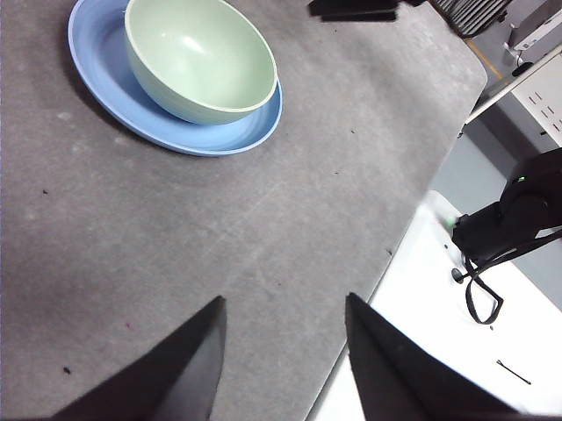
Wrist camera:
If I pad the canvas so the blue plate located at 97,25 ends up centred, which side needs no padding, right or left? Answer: right
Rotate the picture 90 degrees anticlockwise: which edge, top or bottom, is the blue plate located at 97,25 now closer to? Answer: bottom
